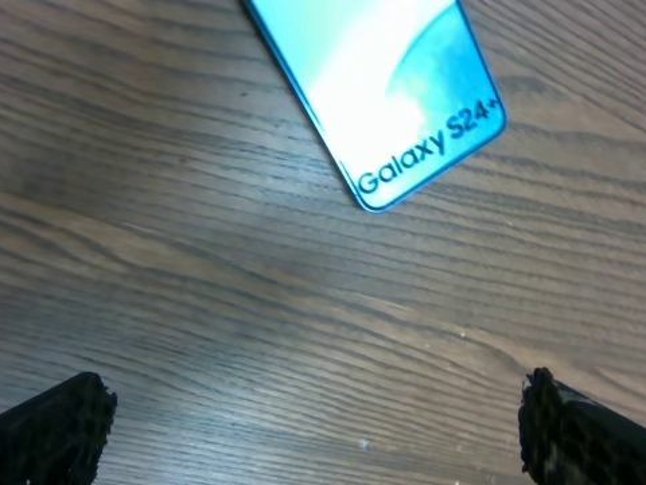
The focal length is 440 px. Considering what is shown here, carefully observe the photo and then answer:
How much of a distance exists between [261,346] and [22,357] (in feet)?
0.310

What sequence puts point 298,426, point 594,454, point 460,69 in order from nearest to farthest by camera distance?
point 594,454 < point 460,69 < point 298,426

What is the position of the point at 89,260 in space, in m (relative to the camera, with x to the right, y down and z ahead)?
(-0.091, 0.007, 0.169)

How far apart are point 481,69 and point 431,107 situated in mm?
27

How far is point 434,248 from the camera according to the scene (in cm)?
20.6

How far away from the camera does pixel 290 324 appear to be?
195 millimetres

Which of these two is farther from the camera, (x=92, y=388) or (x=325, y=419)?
(x=325, y=419)

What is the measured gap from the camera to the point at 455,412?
22.8 centimetres

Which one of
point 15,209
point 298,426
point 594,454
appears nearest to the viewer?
point 594,454

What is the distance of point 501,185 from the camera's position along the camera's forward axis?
0.681 ft

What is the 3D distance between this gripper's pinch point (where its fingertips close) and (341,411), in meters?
0.126

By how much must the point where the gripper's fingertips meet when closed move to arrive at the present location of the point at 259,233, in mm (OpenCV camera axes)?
(-26, -38, 89)

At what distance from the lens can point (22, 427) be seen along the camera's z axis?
2.72 inches

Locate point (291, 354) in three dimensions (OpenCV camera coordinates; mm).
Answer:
(-14, 51, 199)

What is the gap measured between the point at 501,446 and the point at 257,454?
135 mm

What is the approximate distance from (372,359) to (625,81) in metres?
0.183

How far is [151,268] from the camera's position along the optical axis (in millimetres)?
176

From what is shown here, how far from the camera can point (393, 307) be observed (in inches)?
8.12

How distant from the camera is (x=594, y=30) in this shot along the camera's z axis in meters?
0.203

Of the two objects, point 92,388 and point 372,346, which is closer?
point 92,388

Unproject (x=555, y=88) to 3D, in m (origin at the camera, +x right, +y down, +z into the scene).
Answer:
(0.109, -0.072, 0.204)

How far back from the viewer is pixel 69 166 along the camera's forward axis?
0.161 meters

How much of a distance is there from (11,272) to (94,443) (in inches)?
4.14

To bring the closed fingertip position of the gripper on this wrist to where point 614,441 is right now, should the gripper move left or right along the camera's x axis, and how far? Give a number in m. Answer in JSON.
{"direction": "right", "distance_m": 0.048}

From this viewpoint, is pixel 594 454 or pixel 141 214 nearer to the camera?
pixel 594 454

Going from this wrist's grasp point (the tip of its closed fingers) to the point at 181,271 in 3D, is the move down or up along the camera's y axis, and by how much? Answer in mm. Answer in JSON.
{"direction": "up", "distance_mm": 22}

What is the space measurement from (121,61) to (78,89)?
0.061ft
